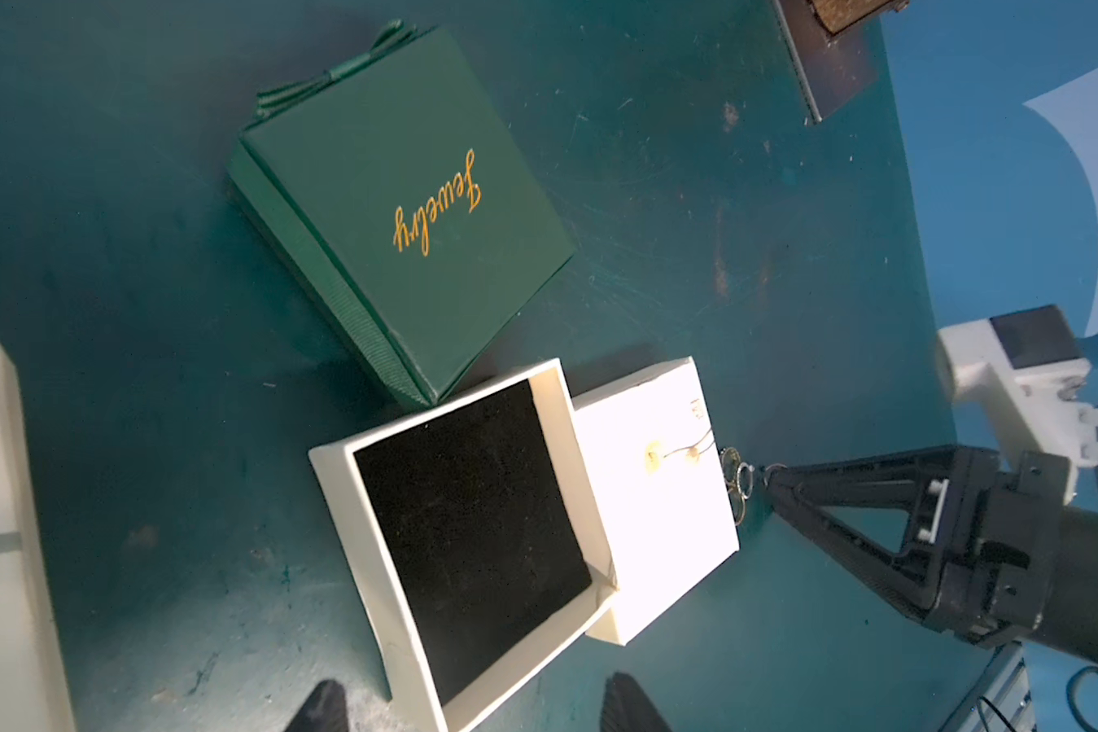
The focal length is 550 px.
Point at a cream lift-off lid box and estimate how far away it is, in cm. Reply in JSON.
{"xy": [618, 455], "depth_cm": 21.0}
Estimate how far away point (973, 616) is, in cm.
21.7
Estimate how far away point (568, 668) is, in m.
0.216
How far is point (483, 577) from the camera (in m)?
0.176
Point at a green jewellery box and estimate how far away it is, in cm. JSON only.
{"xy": [384, 181], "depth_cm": 15.6}
